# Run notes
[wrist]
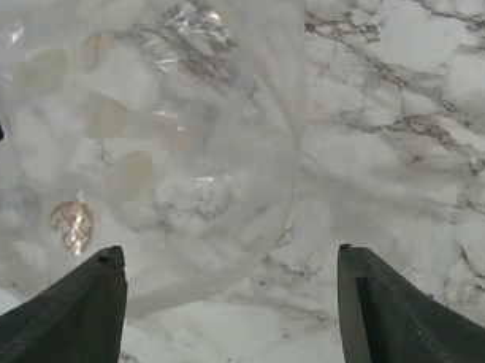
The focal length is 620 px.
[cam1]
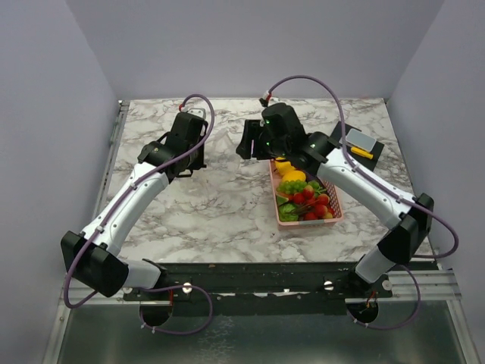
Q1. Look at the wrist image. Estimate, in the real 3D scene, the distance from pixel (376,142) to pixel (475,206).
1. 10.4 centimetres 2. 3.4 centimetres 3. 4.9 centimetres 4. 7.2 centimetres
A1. 4

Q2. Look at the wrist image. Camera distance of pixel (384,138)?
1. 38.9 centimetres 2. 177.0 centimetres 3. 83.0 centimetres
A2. 1

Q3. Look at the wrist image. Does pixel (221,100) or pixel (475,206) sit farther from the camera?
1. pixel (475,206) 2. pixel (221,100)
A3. 2

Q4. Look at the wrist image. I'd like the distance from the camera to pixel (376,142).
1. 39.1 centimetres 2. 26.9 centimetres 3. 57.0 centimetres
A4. 1

